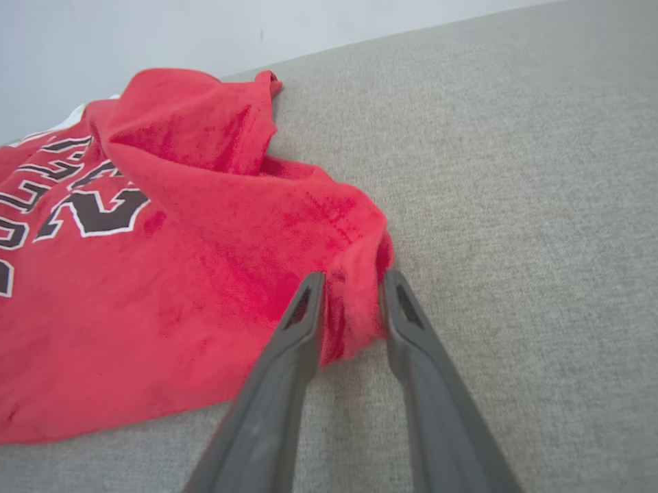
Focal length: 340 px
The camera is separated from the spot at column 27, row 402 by 15 cm.
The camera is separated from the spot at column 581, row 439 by 9 cm.
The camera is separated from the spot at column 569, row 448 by 9 cm.
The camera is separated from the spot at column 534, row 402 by 10 cm.
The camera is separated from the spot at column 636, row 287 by 11 cm.
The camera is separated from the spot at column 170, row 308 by 16 cm.
